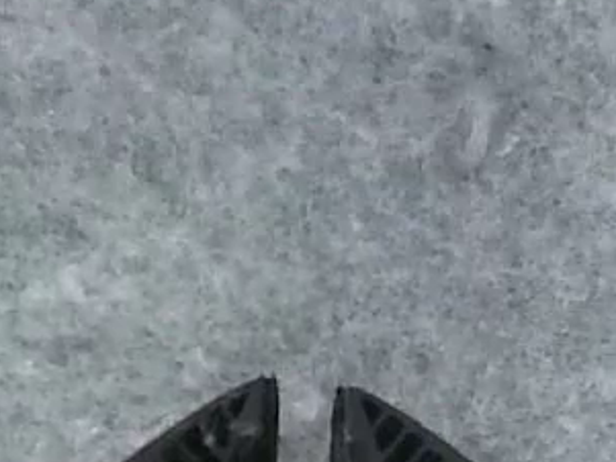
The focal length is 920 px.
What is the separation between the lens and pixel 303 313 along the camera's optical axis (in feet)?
0.656

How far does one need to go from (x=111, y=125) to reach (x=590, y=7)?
0.365 feet

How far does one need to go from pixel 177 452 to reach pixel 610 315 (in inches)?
4.78

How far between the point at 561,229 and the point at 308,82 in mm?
66

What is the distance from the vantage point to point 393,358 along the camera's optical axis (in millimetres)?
200

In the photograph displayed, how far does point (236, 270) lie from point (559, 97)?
0.273ft

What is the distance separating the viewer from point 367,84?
20.6 cm

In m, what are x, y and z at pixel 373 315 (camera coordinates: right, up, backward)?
(0.014, -0.019, -0.201)

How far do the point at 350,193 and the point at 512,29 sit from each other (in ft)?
0.175

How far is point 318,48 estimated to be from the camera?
0.207 m

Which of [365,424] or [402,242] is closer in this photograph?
[365,424]

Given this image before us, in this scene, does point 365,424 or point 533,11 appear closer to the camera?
point 365,424

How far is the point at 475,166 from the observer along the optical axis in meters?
0.206

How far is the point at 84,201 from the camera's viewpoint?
20.0 centimetres

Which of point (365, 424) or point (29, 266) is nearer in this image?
point (365, 424)

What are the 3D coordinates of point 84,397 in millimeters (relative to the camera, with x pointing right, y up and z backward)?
(-46, -35, -195)

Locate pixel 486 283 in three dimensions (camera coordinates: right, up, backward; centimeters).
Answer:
(4.0, -1.2, -20.3)

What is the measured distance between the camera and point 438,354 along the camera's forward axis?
20.0 centimetres

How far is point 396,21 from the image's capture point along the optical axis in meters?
0.208

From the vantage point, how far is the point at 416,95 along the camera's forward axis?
8.14 inches
